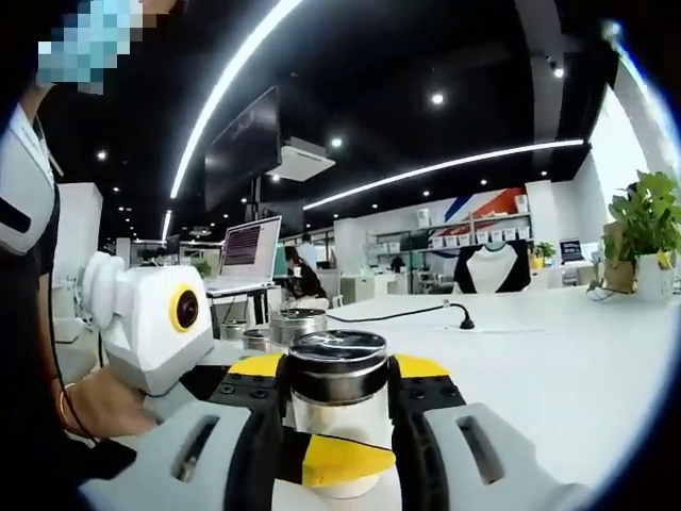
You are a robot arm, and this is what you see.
Does the gap between the lens and pixel column 424, row 276 exceed 7 m? -> no
If you measured from the camera, would pixel column 477, row 273 or pixel column 261, row 85 be closer? -> pixel column 477, row 273
How far back from the lens is pixel column 288, row 113? A rough figure will do. -> ~2.5 m
How far is pixel column 164, row 232 from me, looking through this camera? A rough figure will do. -> ~4.8 m
Pixel column 426, row 350 is how far from the camera? A rough figure will do. -> ~0.4 m
From where this photo was taken, how far away is pixel column 170, row 214? A rough figure will do. -> ~4.4 m
Distance of pixel column 424, row 276 relative to pixel column 261, row 85? A rough figure will do. -> ~4.6 m
